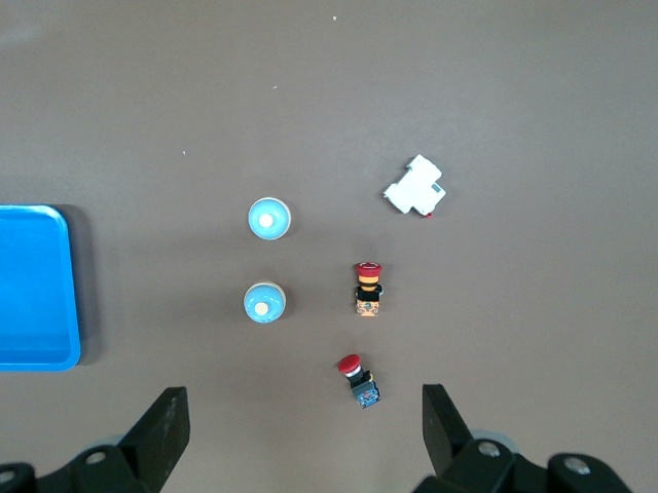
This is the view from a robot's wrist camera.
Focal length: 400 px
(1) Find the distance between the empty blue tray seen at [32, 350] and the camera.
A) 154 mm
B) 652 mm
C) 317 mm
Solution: B
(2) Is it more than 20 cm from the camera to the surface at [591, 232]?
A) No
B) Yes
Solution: B
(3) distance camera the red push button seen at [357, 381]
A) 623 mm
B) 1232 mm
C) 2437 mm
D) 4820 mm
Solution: A
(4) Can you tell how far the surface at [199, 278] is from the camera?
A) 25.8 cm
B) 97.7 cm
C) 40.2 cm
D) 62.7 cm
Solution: D
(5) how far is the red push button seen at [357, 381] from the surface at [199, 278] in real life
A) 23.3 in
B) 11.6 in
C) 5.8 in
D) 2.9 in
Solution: B
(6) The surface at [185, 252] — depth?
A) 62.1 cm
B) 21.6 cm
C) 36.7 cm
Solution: A
